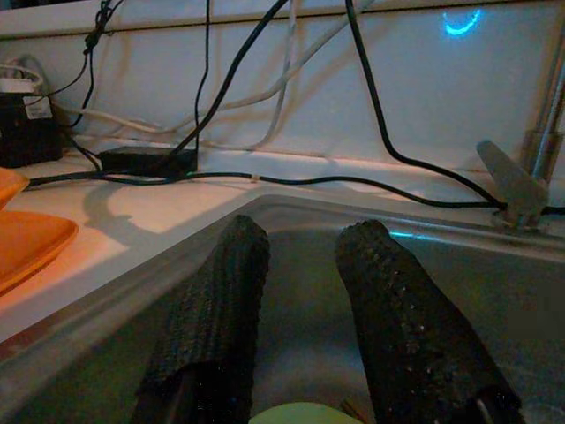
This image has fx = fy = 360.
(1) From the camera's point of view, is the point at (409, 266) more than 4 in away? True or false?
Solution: false
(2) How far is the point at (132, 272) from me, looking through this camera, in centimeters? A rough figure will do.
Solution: 26 cm
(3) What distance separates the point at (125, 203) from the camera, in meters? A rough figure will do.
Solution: 0.40 m
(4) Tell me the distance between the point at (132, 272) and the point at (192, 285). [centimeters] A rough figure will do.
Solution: 21 cm
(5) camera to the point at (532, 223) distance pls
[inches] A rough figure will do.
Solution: 12 in
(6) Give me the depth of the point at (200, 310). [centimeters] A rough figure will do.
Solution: 6 cm
